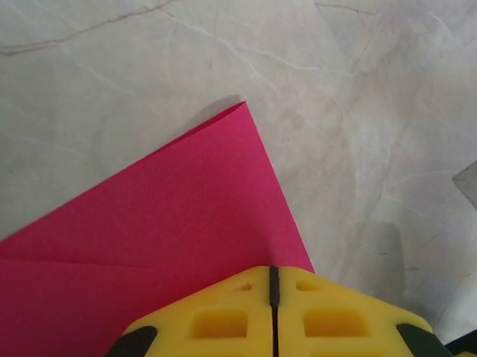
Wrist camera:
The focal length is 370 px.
what's the in-plane offset to the paper at [196, 214] from the tool tip's line -> 1.7 cm left, 2.4 cm up.
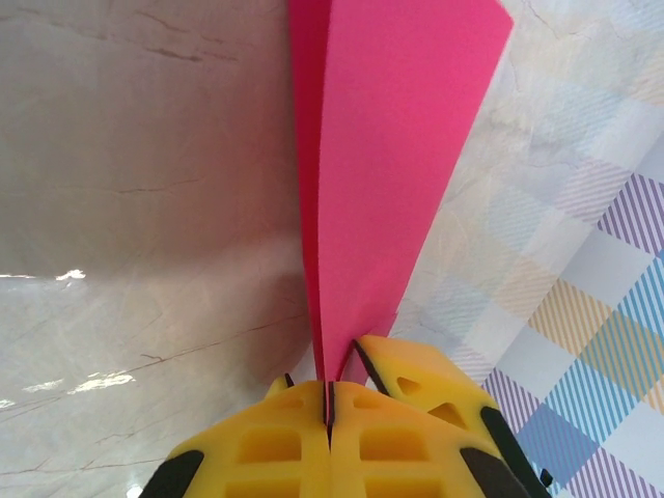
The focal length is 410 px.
what's the in-plane offset to the paper at [407, 66] from the tool tip's line -> 2.1 cm right, 6.9 cm up.
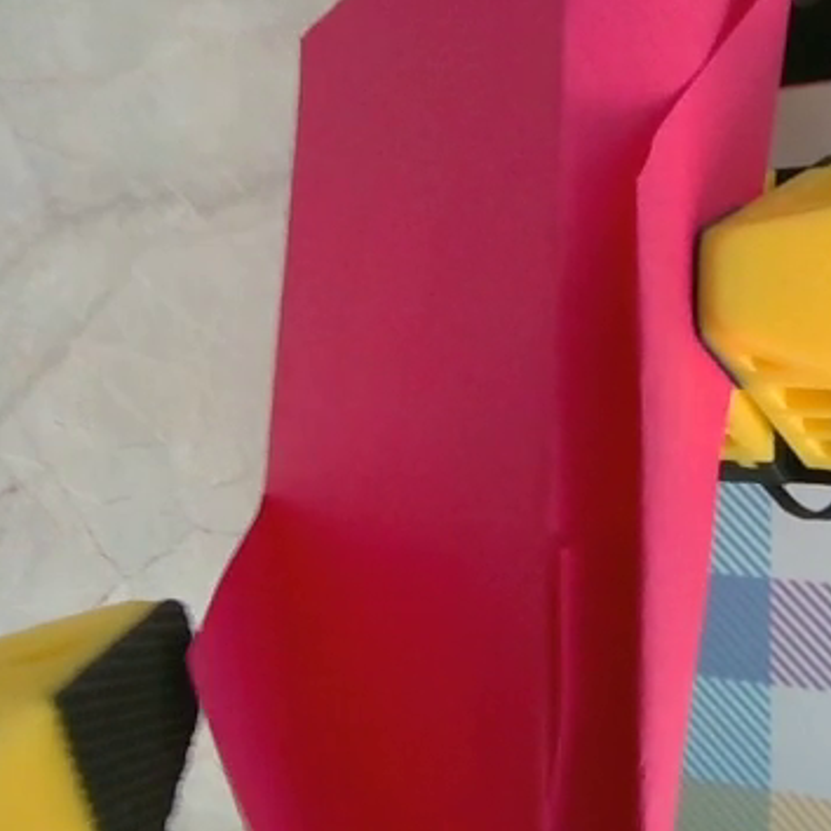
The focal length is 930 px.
what's the in-plane offset to the paper at [444, 660] from the tool tip's line -> 1.3 cm left, 1.3 cm down.
